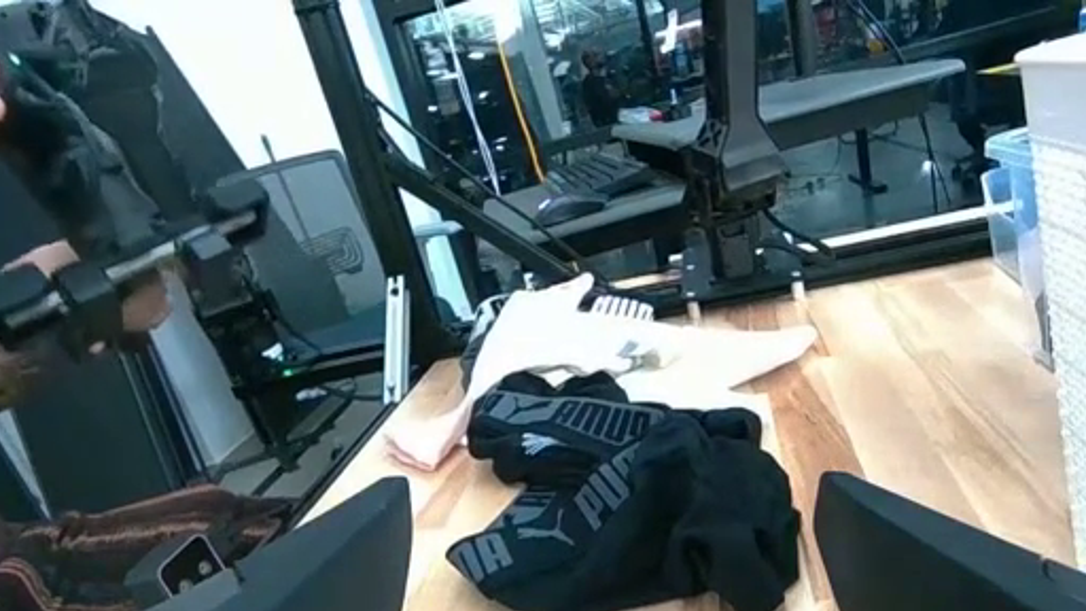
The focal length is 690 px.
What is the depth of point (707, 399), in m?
0.529
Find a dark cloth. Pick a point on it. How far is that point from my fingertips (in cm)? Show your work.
Where the fingertips would meet: at (622, 503), depth ≈ 10.9 cm
Dark cloth: at (647, 520), depth ≈ 34.5 cm
Ahead = object depth - fingertip depth = 34.5 - 10.9 = 23.6 cm
Right of the fingertips ≈ 3.6 cm
Down from the fingertips ≈ 4.9 cm
Total distance = √(ahead² + right² + down²) = √(23.6² + 3.6² + 4.9²) = 24.4 cm
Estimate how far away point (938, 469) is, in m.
0.385
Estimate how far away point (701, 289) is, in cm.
72.8
